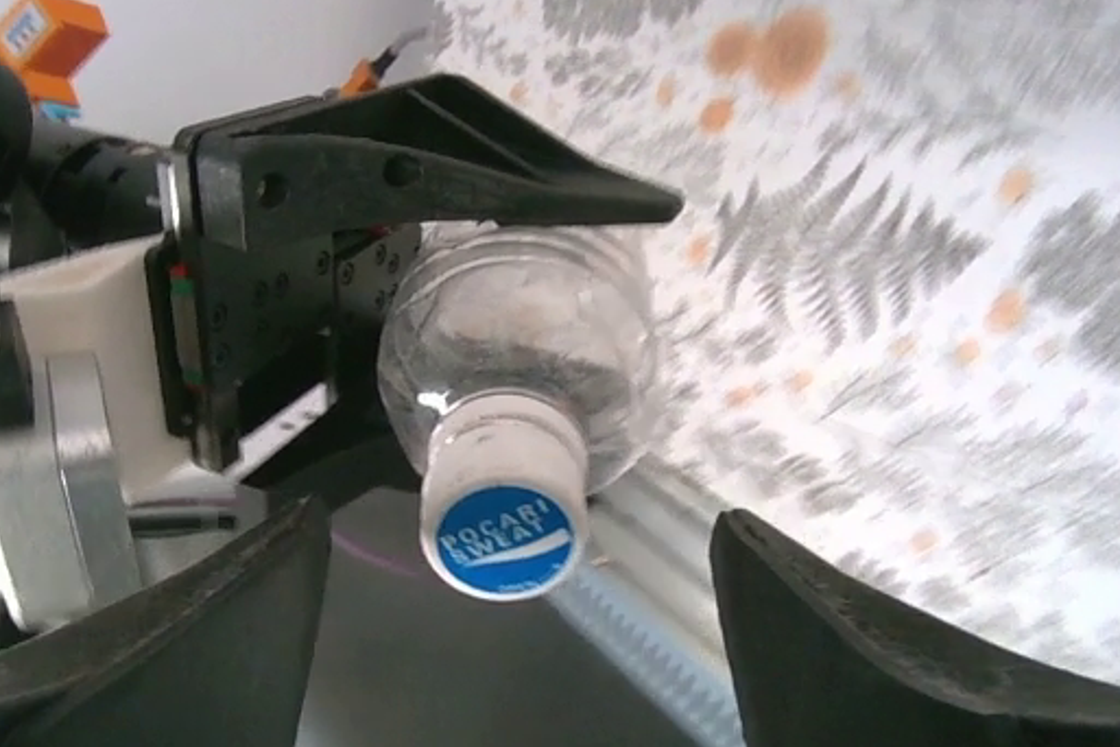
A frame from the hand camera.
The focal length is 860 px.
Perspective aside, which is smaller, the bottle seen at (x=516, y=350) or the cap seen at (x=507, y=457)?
the cap
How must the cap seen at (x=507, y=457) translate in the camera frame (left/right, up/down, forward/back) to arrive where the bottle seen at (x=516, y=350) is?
right 0.1 cm; up 2.1 cm; forward 3.4 cm
